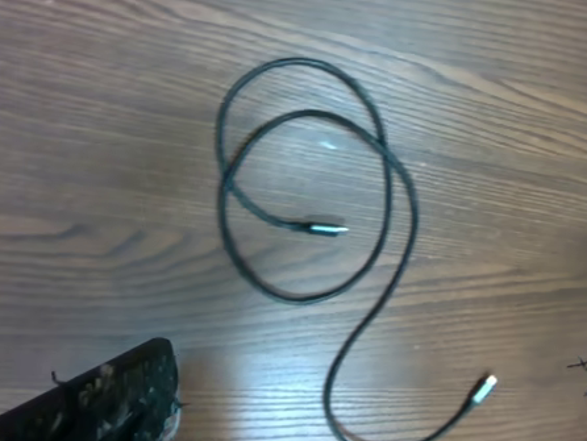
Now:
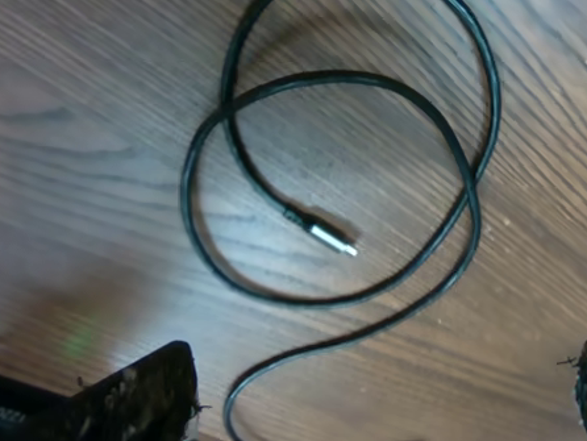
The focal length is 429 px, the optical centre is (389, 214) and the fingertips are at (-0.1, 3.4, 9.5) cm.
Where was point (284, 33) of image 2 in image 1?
[242, 123]
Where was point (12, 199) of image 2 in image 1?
[123, 313]
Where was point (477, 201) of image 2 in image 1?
[397, 161]
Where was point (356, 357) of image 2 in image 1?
[393, 319]
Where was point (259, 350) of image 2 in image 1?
[327, 352]
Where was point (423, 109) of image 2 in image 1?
[332, 123]
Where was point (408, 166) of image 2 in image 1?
[345, 161]
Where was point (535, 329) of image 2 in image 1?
[493, 229]
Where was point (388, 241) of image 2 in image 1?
[362, 215]
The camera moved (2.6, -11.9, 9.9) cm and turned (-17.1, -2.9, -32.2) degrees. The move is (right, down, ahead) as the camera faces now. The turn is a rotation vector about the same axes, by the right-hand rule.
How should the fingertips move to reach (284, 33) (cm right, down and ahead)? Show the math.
Same point in image 1: (242, 123)
Lens distortion: small
Without the rotation = (242, 123) rotated by (17.1, 2.9, 32.2) degrees = (364, -86)
Disparity in y = -86 - 33 = -119 px
Pixels from centre = -86 - 214 = -300 px
Depth = (focal length · move down - pixels from centre · move ahead) / disparity = (429 · (-11.9) - (-300) · 9.9) / (-119) = (-5105.1 - (-2970)) / (-119) = -2135.1 / (-119) = 17.9 cm
Right of the camera = (x - centre x) · depth / focal length = (284 - 389) · 17.9 / 429 = -4.4 cm
Down from the camera = (y - centre y) · depth / focal length = (33 - 214) · 17.9 / 429 = -7.6 cm
From the fingertips = (right, down, depth) - fingertips = (-4.4, -7.6, 17.9) - (-0.1, 3.4, 9.5) = (-4.3, -11.0, 8.4) cm
Between the fingers? no
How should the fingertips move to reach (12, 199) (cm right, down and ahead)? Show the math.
Same point in image 1: (123, 313)
Lens distortion: small
Without the rotation = (123, 313) rotated by (17.1, 2.9, 32.2) degrees = (168, 39)
Disparity in y = 39 - 199 = -160 px
Pixels from centre = 39 - 214 = -175 px
Depth = (focal length · move down - pixels from centre · move ahead) / disparity = (429 · (-11.9) - (-175) · 9.9) / (-160) = (-5105.1 - (-1732.5)) / (-160) = -3372.6 / (-160) = 21.1 cm
Right of the camera ≈ -18.8 cm
Down from the camera ≈ -0.7 cm
From the fingertips = (right, down, depth) - fingertips = (-18.8, -0.7, 21.1) - (-0.1, 3.4, 9.5) = (-18.7, -4.1, 11.6) cm
Between the fingers? no
